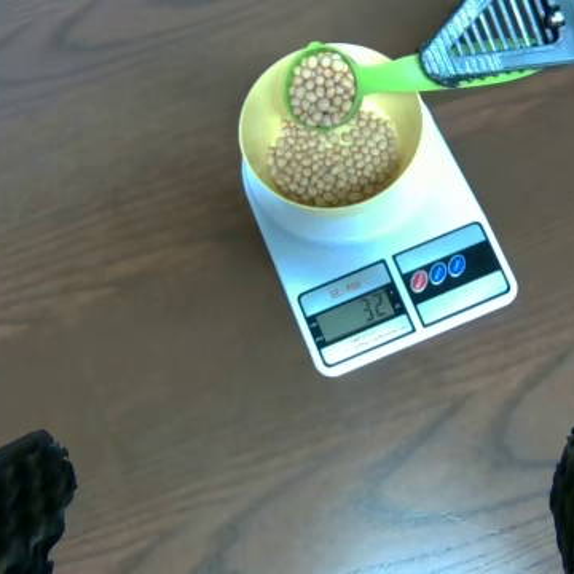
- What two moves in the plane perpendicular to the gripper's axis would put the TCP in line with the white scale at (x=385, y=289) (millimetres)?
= 48 to the right; 89 down
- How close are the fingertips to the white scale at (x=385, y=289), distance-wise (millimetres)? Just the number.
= 274
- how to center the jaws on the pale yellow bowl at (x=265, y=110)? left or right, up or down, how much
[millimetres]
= 35 to the left; 25 up
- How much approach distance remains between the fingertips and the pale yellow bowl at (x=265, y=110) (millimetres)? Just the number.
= 302
